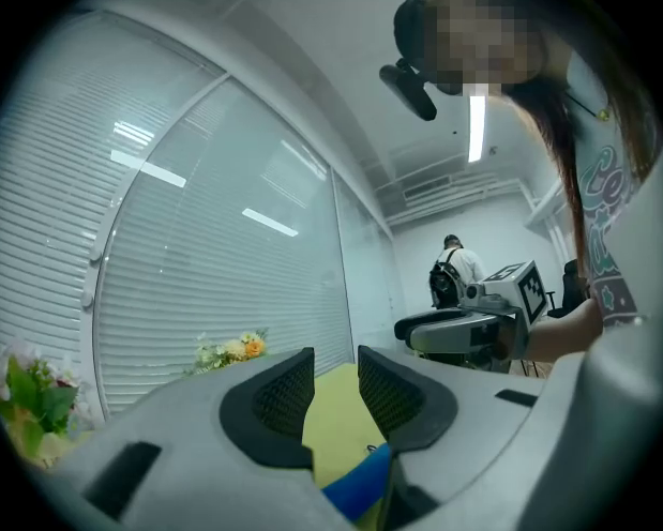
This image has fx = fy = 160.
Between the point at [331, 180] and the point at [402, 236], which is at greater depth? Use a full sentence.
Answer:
Between the point at [402, 236] and the point at [331, 180], the one that lies farther from the camera is the point at [402, 236].
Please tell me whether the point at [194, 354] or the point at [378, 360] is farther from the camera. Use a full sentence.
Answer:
For the point at [194, 354] versus the point at [378, 360], the deeper object is the point at [194, 354].
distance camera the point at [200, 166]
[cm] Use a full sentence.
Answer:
From the viewpoint of this photo, the point at [200, 166] is 42cm away.
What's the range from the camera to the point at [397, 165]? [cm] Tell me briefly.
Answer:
The point at [397, 165] lies at roughly 244cm from the camera.
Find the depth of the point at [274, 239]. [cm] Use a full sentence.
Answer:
Looking through the camera, the point at [274, 239] is about 64cm away.
